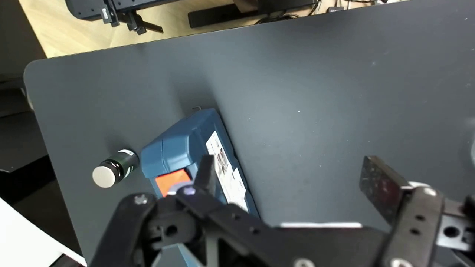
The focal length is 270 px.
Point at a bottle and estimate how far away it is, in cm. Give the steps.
Pixel: (114, 169)
Opposite edges: (95, 182), (136, 154)
Span in the image = √((136 - 95)² + (182 - 154)²) = 50 px
True span ≈ 13.1 cm
Distance from the camera = focal length · true span / span in the image = 270 · 13.1 / 50 = 70.7 cm
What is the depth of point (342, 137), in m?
0.672
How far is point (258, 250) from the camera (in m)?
0.076
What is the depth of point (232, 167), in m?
0.645
